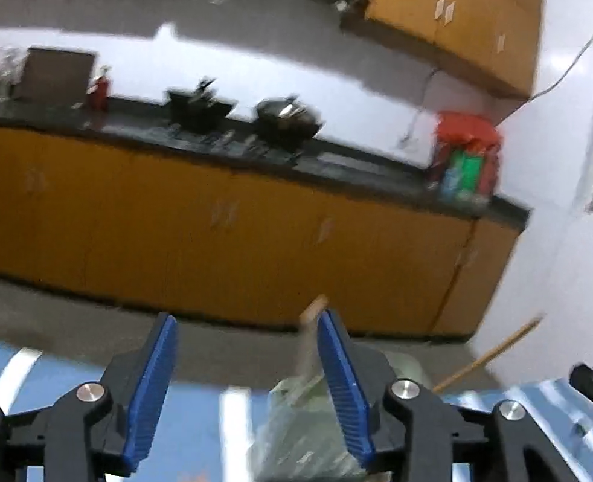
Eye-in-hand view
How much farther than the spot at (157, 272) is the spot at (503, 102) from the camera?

About 0.56 m.

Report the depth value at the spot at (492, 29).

About 1.59 m.

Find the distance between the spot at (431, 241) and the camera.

About 1.71 m.

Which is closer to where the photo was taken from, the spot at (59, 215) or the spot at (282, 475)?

The spot at (282, 475).

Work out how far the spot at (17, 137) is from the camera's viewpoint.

About 1.12 m.

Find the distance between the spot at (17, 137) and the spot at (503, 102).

About 2.66 m.

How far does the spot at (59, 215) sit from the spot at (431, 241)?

About 1.66 m.

